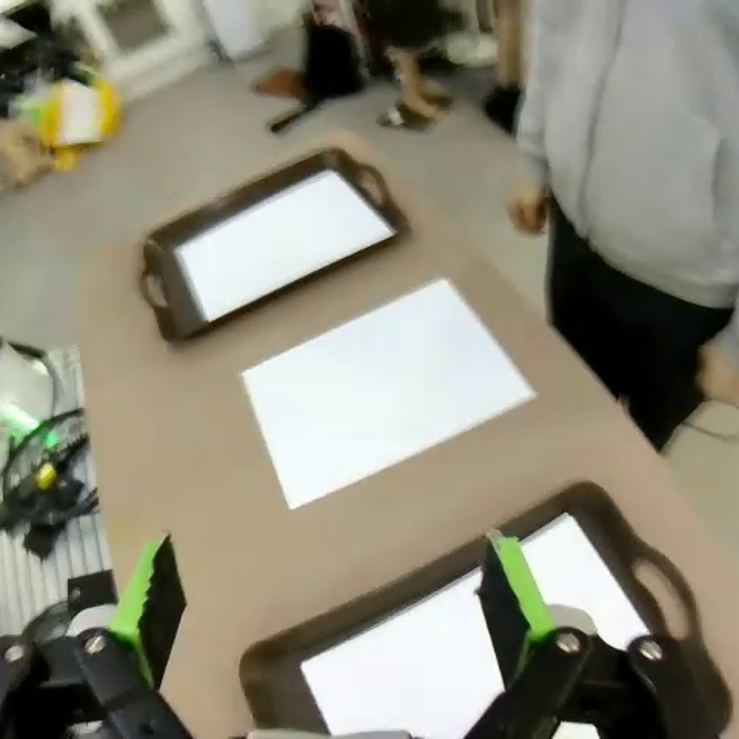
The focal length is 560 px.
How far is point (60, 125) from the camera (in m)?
3.324
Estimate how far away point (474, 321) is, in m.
0.666
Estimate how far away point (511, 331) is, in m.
0.645
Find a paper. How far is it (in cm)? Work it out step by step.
Position in the image: (413, 373)
Edges: (266, 442), (492, 337)
Apparent span = sqrt((492 - 266)^2 + (442 - 337)^2) = 249 px
Actual span: about 29.6 cm
Depth = focal length * actual span / apparent span = 560 * 29.6 / 249 = 66.6 cm
